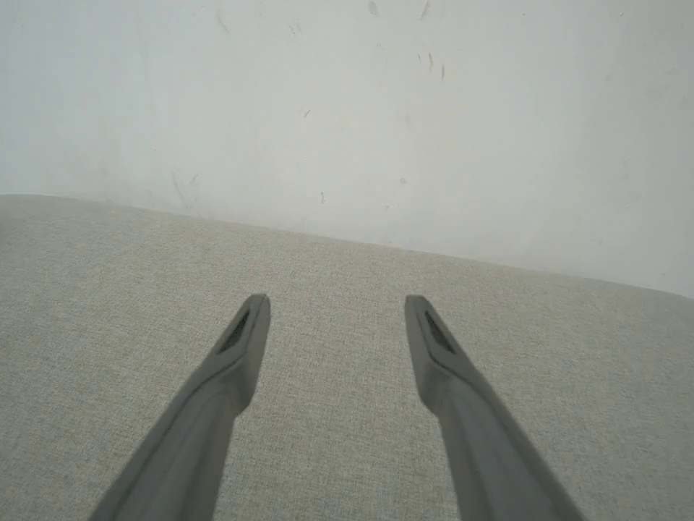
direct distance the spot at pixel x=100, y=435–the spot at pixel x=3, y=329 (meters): 0.144
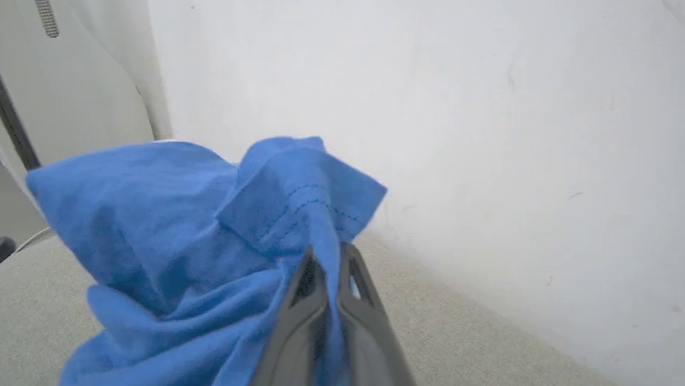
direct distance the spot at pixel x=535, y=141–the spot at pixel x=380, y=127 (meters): 0.214
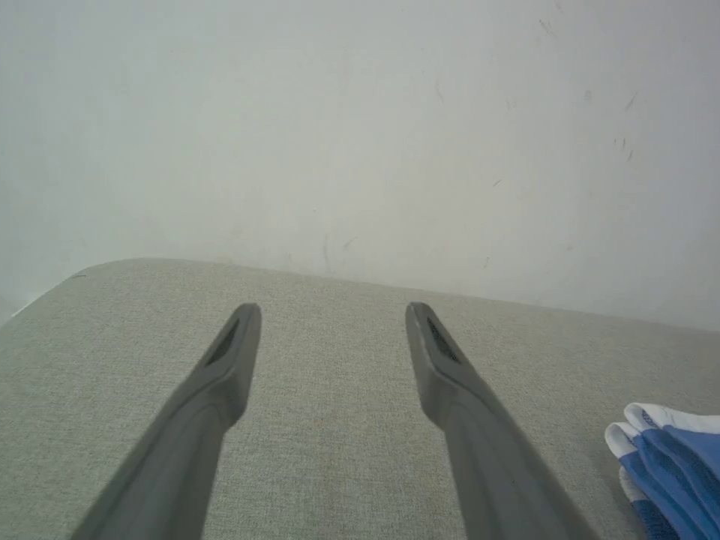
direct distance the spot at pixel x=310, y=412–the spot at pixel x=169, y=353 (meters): 0.123
